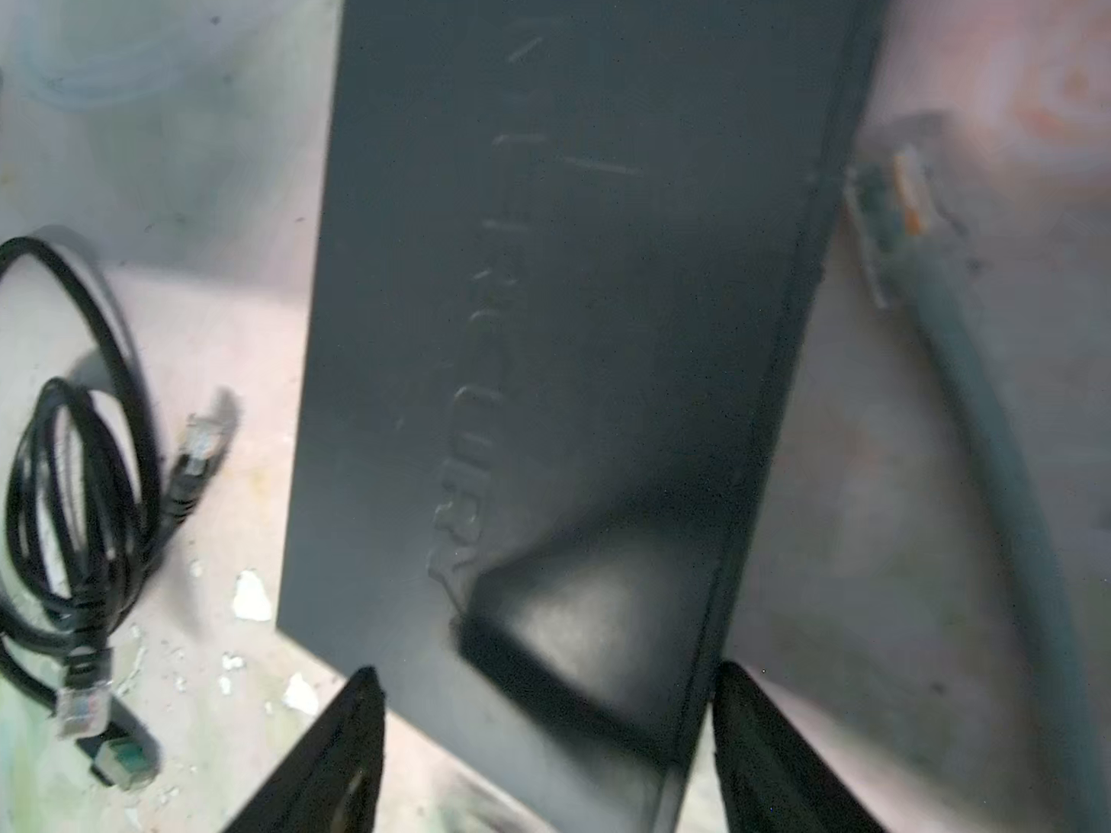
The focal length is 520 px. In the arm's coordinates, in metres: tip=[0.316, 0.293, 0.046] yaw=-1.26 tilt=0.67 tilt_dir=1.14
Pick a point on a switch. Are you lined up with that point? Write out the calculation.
Switch: at (547, 273)
Going straight down, the gripper lands at: (534, 692)
Gap right in the picture ~ 0.004 m
Gap up in the picture ~ 0.070 m
Picture right, in the arm's axes = (cos(yaw), sin(yaw)) = (cos(-1.26), sin(-1.26)) = (0.306, -0.952)
Picture up, in the arm's axes = (-sin(yaw), cos(yaw)) = (0.952, 0.306)
Move = gap right * picture right + gap up * picture up = 0.004 * (0.306, -0.952) + 0.070 * (0.952, 0.306) = (0.068, 0.018) m
Target = tip + move = (0.316, 0.293) + (0.068, 0.018) = (0.384, 0.311) m
Distance to move = sqrt(0.068**2 + 0.018**2) = 0.070 m
Lined up (within 0.02 m)? 0.070 >= 0.02, so no
